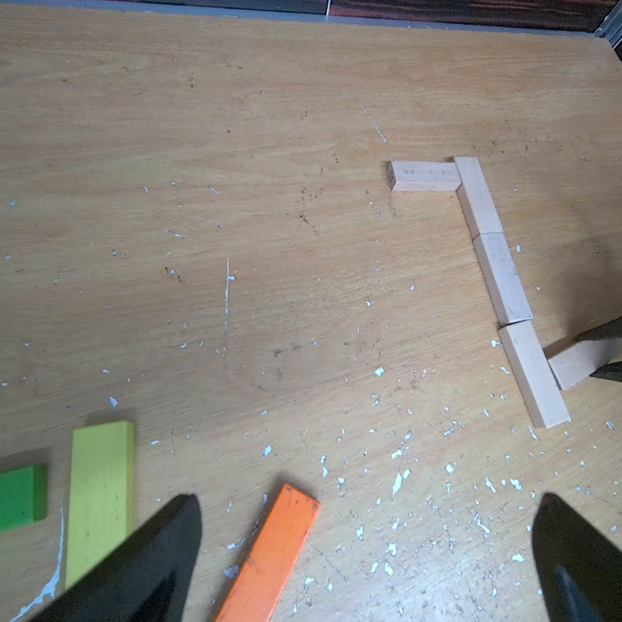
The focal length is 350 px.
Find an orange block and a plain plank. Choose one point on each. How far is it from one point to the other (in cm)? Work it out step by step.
Orange block: pixel (252, 601), depth: about 21.0 cm
Plain plank: pixel (525, 355), depth: about 32.2 cm
Gap in the image plane: about 25.2 cm
Depth gap = 32.2 - 21.0 = 11.2 cm
Distance = sqrt(gap in the image plane^2 + depth gap^2) = sqrt(25.2^2 + 11.2^2) = 27.6 cm
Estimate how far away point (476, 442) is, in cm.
29.5
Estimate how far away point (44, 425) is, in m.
0.221
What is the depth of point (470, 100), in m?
0.440
